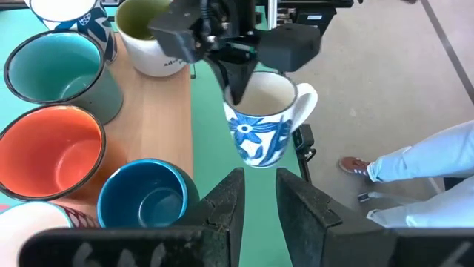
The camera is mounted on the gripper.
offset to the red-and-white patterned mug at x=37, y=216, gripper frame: left: 8 inches / down: 4 inches / forward: 4 inches
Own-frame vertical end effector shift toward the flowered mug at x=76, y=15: up
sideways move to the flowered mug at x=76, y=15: left: 9 inches
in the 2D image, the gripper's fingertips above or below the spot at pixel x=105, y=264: above
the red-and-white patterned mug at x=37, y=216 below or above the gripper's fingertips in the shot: below
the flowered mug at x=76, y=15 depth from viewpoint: 12 inches
